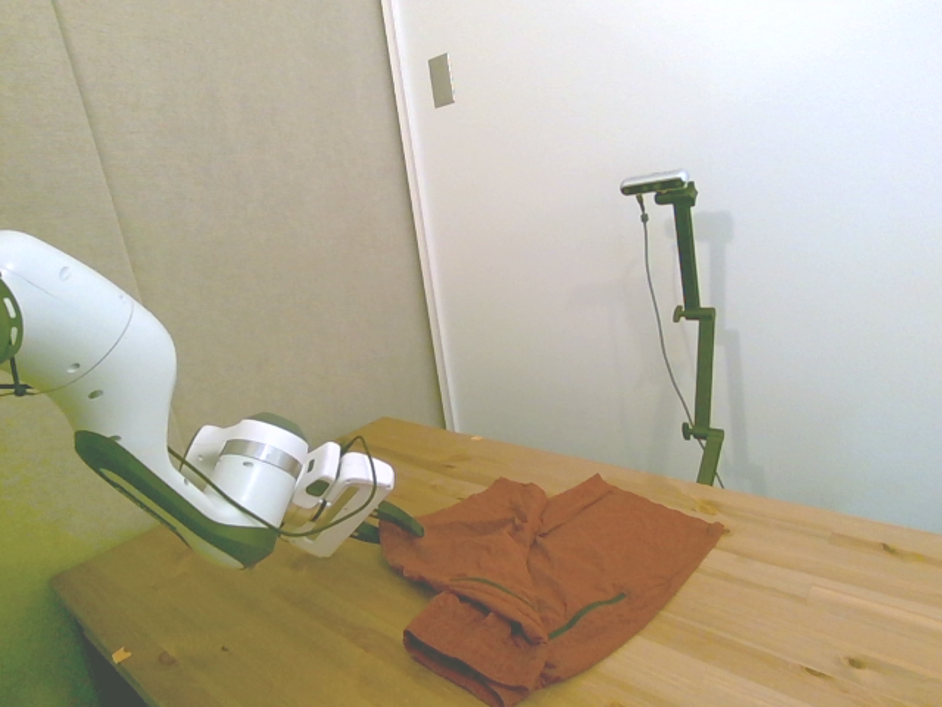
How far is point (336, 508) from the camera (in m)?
0.817
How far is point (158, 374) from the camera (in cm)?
53.8
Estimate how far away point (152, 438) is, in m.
0.543
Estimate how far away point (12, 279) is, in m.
0.436
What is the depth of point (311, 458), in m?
0.802
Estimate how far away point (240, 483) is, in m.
0.653
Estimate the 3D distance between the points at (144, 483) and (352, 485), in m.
0.289
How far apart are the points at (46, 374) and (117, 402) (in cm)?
5.7
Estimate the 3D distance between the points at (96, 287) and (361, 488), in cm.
41.8
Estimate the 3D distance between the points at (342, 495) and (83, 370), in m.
0.393
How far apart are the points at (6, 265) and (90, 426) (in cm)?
15.4
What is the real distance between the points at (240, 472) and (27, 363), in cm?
25.1
